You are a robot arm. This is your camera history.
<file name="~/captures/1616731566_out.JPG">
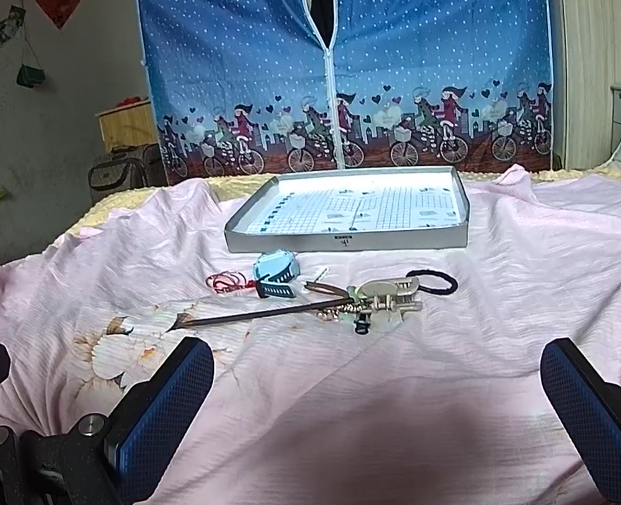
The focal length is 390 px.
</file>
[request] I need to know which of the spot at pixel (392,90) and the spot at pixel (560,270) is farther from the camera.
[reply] spot at pixel (392,90)
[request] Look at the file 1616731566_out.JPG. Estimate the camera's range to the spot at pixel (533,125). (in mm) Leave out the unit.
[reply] 1144
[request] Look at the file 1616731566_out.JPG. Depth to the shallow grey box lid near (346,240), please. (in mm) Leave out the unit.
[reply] 505
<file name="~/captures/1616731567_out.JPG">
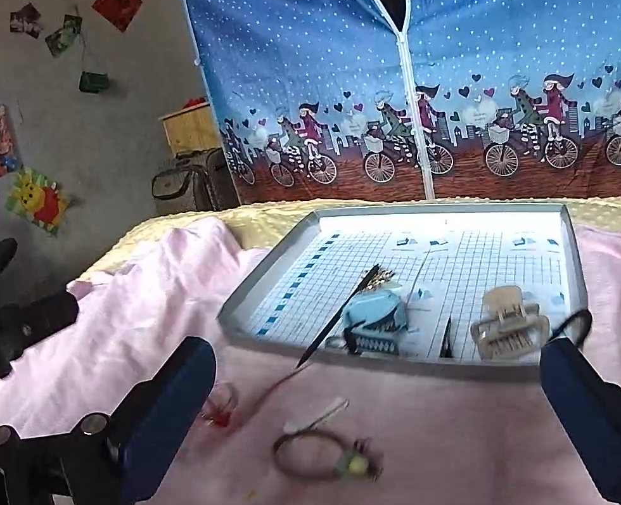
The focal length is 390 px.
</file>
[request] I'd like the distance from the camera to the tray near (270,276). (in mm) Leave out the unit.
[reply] 484
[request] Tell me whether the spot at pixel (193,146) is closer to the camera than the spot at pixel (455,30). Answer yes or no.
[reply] no
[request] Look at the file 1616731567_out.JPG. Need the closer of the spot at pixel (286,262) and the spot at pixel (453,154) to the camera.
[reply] spot at pixel (286,262)
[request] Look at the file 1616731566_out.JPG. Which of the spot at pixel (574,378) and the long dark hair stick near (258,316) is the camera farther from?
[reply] long dark hair stick near (258,316)
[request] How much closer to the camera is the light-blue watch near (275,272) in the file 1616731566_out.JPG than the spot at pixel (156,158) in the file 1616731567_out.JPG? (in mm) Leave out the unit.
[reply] 2001
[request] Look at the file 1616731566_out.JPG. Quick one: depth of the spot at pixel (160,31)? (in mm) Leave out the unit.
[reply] 1265
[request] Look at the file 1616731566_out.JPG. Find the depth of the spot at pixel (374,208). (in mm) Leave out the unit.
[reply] 618
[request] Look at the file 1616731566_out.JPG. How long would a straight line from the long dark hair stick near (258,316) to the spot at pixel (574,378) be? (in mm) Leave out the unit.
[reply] 299
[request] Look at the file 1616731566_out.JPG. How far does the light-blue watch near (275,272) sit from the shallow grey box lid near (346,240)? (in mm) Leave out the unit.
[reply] 111
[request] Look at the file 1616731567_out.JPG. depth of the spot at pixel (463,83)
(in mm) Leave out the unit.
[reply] 893
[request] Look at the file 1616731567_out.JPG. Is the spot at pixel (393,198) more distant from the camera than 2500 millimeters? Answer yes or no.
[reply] no
